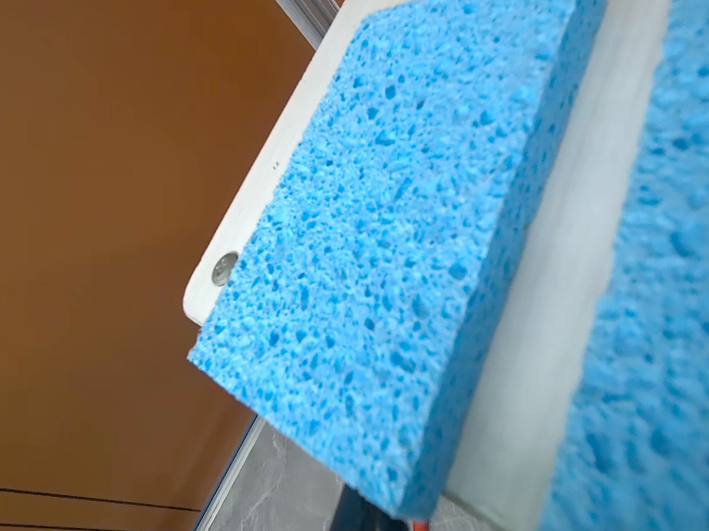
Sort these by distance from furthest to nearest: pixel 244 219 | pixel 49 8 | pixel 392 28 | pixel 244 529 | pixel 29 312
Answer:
pixel 244 529
pixel 29 312
pixel 49 8
pixel 244 219
pixel 392 28

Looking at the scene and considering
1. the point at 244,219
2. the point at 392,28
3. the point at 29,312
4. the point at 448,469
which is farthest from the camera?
the point at 29,312

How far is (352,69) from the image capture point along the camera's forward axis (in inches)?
5.26

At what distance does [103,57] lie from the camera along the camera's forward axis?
1.442 feet

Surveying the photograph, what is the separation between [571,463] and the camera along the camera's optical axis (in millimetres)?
62

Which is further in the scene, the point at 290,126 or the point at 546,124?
the point at 290,126

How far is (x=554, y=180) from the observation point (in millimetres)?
94

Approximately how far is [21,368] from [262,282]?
481mm

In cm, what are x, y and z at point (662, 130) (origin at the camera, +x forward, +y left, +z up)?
(7.3, -5.3, 2.2)

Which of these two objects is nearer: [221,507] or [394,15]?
[394,15]

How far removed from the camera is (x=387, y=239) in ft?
0.32

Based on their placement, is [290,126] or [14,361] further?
[14,361]

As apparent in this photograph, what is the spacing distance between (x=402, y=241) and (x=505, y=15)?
0.199ft

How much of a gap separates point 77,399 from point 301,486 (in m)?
0.27

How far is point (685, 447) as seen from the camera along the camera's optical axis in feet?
0.18

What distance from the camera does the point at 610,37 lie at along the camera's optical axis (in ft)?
0.33

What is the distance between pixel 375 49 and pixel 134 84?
1.397 feet

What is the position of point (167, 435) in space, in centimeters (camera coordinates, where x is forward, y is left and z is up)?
(59.2, 24.3, -20.8)

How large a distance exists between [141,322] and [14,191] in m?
0.18

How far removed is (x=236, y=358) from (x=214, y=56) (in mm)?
487

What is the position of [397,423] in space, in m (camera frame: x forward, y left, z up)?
(0.079, -0.008, -0.026)

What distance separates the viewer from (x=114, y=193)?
47.8cm

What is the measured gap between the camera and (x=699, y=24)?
0.08 meters
